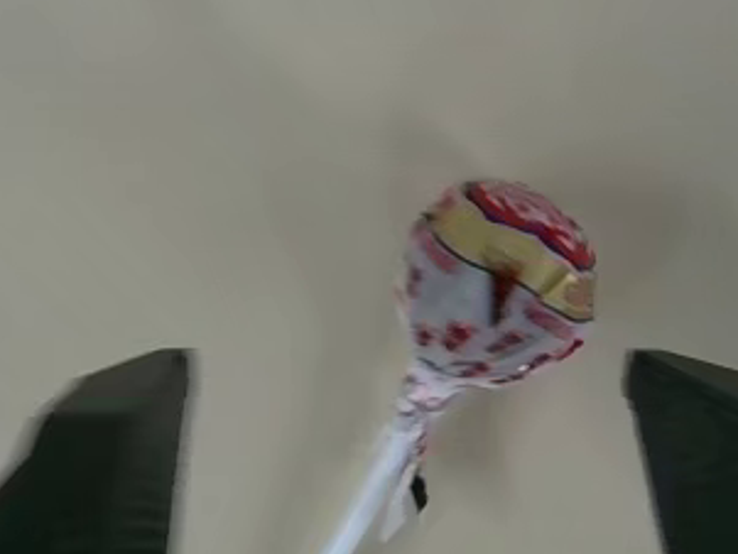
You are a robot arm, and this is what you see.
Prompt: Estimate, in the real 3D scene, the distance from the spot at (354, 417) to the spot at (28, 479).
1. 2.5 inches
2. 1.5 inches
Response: 1.

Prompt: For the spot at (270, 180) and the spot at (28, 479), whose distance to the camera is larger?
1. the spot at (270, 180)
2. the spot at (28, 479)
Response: 1.

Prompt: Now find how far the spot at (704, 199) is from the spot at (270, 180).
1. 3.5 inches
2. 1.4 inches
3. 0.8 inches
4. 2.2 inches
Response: 4.

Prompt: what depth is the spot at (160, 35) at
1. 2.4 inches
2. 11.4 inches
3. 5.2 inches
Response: 3.

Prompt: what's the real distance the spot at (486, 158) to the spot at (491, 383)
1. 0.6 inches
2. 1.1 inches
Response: 2.

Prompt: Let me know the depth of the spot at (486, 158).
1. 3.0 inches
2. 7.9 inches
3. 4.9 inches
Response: 3.

